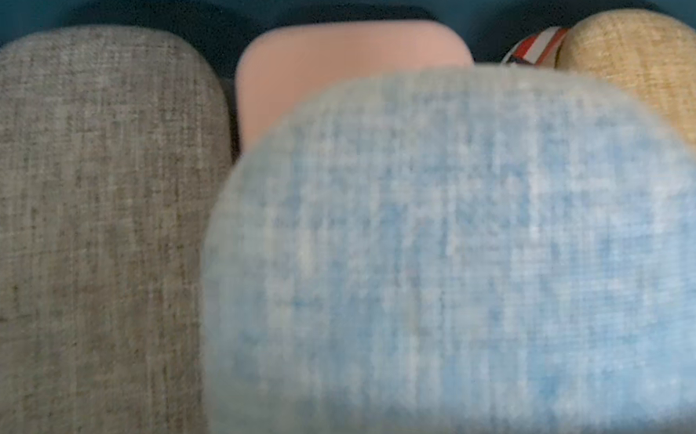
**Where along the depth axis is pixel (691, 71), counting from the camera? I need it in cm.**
Looks like 12.3 cm.

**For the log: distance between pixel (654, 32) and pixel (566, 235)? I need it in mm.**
Roughly 100 mm in a straight line.

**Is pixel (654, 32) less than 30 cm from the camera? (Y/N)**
Y

